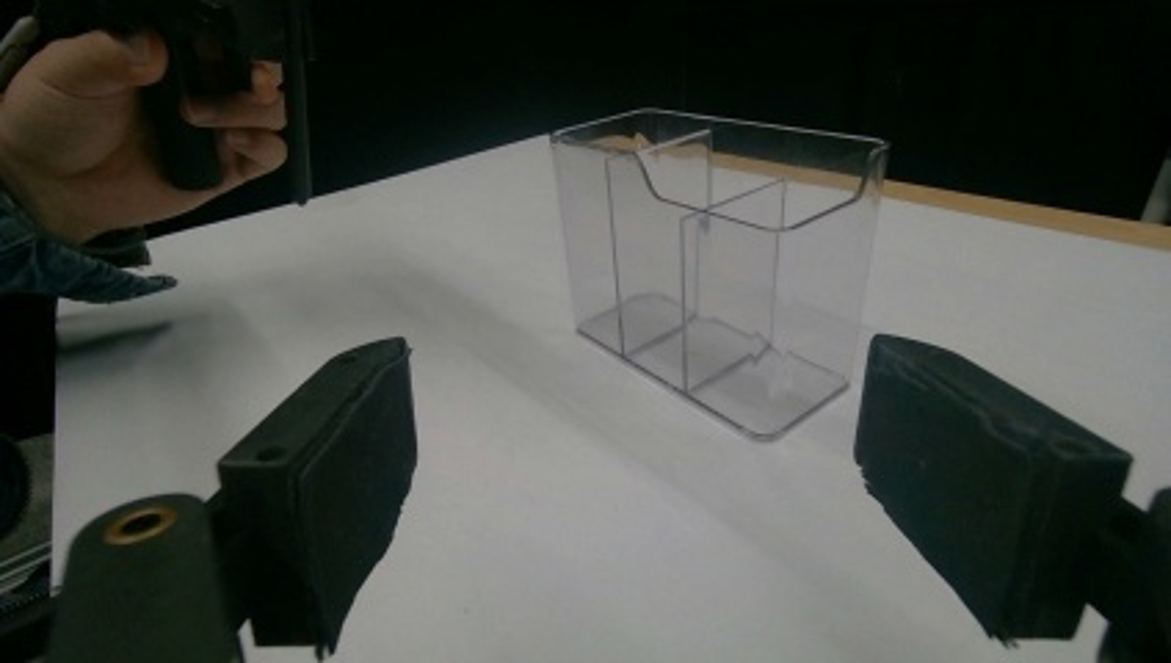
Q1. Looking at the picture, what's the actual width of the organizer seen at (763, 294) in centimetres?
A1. approximately 12.9 cm

